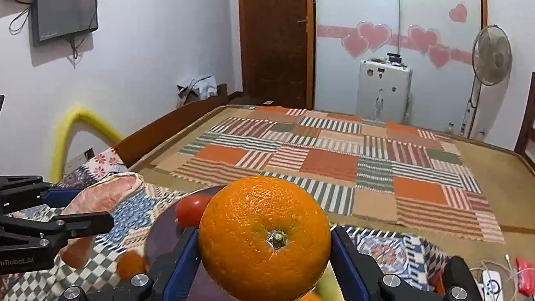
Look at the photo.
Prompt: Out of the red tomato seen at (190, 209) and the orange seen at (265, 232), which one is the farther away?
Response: Seen from the camera, of the red tomato seen at (190, 209) and the orange seen at (265, 232) the further one is the red tomato.

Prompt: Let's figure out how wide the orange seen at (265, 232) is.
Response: The physical width of the orange seen at (265, 232) comes out to 5.9 centimetres.

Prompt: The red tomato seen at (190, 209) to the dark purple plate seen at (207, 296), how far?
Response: As the crow flies, the red tomato seen at (190, 209) to the dark purple plate seen at (207, 296) is 9.9 centimetres.

